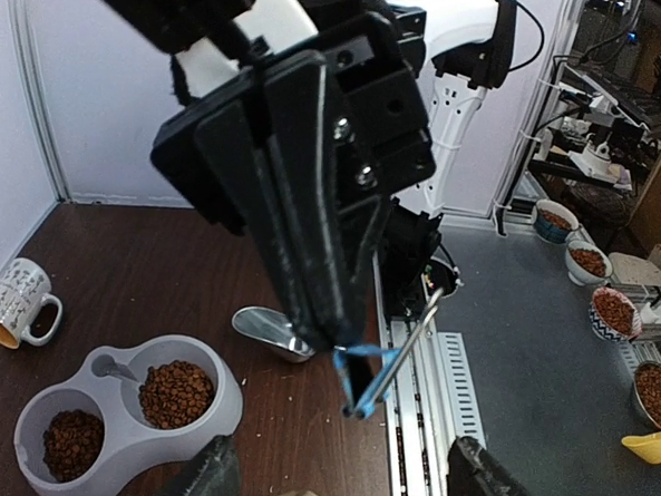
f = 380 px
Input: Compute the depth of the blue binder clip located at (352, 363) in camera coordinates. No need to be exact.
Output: Approximately 84 millimetres
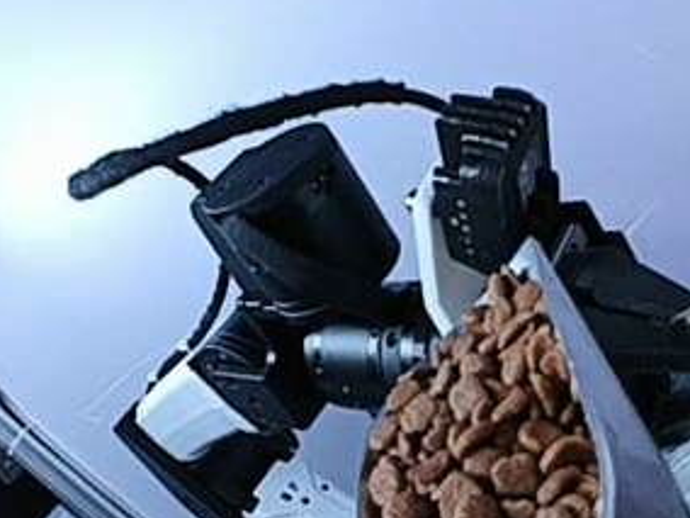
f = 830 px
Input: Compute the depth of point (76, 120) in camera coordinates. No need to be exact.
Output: Approximately 744 millimetres
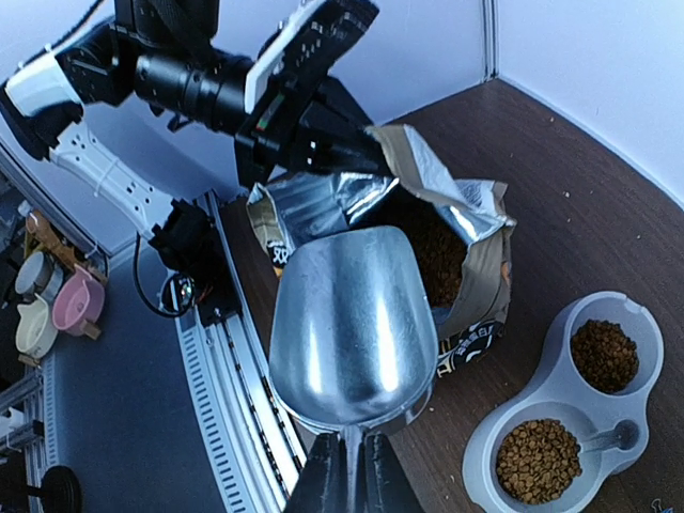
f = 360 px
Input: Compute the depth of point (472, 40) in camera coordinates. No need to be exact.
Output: Approximately 712 millimetres
